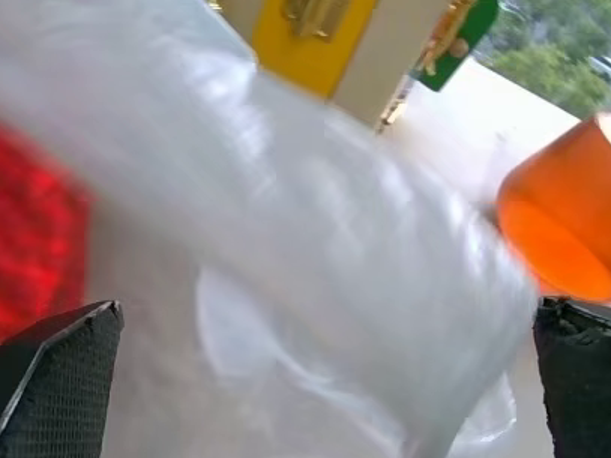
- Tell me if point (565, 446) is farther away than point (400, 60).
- no
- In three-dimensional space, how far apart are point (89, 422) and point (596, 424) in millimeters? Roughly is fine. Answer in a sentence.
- Measured point to point, point (89, 422) and point (596, 424) are 71 mm apart.
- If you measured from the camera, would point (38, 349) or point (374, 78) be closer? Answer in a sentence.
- Between point (38, 349) and point (374, 78), the one more in the foreground is point (38, 349).
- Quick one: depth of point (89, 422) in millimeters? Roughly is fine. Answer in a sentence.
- The depth of point (89, 422) is 82 mm.
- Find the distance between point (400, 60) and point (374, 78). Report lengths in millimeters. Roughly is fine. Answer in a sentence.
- The Euclidean distance from point (400, 60) to point (374, 78) measures 15 mm.
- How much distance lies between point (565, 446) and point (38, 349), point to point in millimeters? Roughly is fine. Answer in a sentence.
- As the crow flies, point (565, 446) to point (38, 349) is 75 mm.
